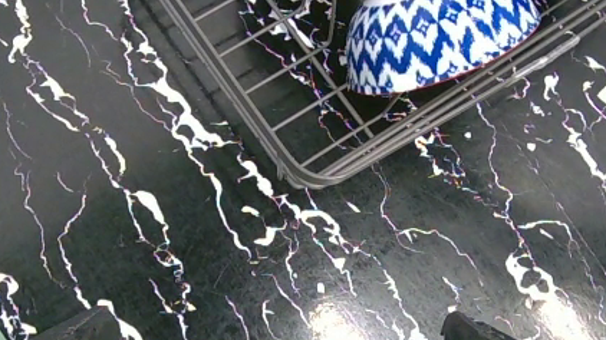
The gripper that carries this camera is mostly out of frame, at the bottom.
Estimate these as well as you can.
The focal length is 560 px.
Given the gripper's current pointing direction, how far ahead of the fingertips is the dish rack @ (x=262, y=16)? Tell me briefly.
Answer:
Still 0.301 meters.
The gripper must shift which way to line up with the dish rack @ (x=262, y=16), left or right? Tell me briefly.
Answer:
Should be left.
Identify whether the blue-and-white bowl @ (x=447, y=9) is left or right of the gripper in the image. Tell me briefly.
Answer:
Should be right.
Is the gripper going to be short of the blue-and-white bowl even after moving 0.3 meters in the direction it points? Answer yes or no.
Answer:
No.
